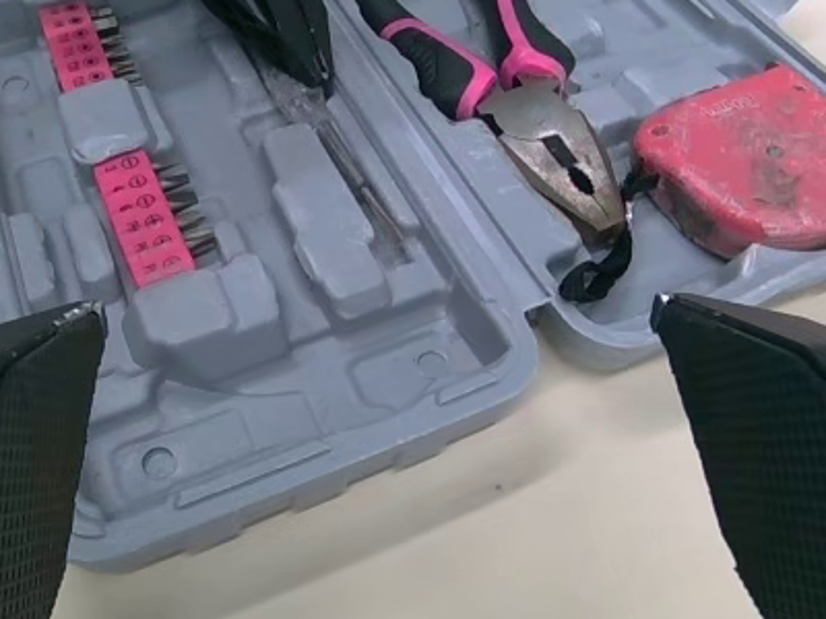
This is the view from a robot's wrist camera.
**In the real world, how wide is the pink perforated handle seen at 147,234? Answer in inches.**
About 0.6 inches

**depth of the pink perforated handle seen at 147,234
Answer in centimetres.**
About 22.2 centimetres

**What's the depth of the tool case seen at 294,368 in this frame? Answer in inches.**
About 8.0 inches

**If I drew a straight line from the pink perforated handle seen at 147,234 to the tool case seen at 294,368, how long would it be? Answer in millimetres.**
About 55 millimetres

